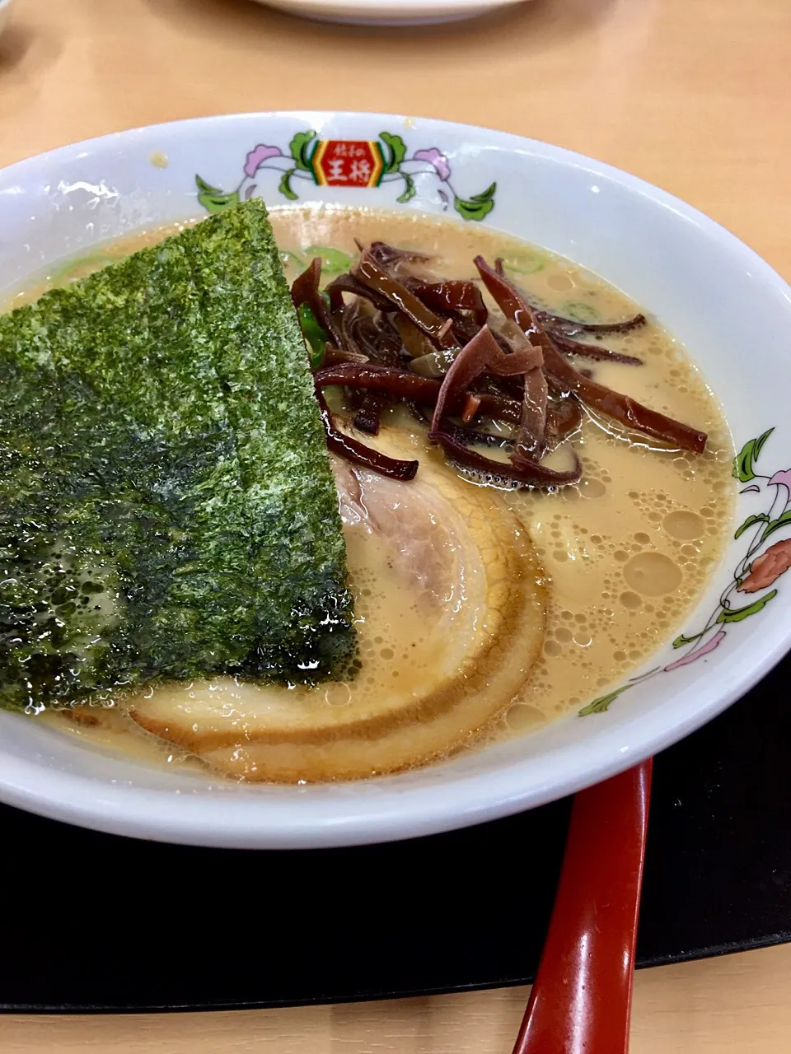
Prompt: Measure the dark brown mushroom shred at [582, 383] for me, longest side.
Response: 6.1 cm

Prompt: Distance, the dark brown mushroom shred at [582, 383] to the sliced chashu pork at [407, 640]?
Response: 7.2 cm

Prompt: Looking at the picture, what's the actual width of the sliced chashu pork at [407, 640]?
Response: 6.5 cm

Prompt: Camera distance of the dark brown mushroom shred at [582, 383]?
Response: 21.8 cm

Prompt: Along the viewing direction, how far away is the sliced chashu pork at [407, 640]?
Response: 18.0 cm

